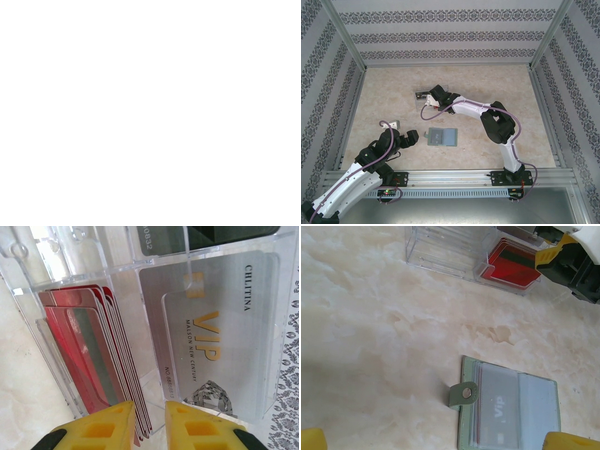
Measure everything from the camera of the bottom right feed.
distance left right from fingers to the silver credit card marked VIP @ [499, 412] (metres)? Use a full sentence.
The lateral offset of the silver credit card marked VIP @ [499, 412] from the gripper fingertips is 0.074 m right.

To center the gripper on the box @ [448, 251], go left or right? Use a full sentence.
To bring the tool in line with the box @ [448, 251], nudge it right.

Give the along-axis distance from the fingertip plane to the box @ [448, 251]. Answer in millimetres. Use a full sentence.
The along-axis distance from the fingertips to the box @ [448, 251] works out to 258 mm.

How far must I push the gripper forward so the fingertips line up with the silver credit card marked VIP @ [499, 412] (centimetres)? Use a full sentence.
The forward distance from the fingertips along the tool axis to the silver credit card marked VIP @ [499, 412] is 13.0 cm.

